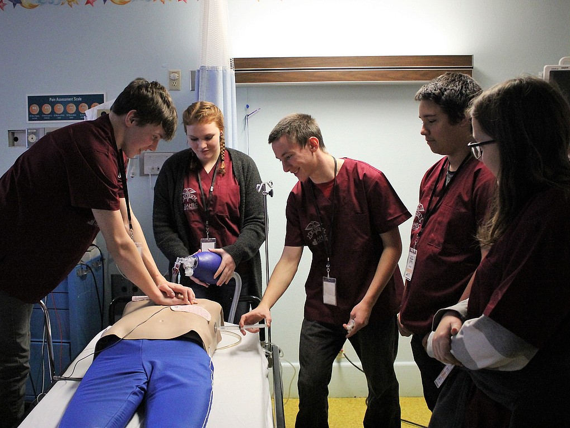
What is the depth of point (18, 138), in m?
3.068
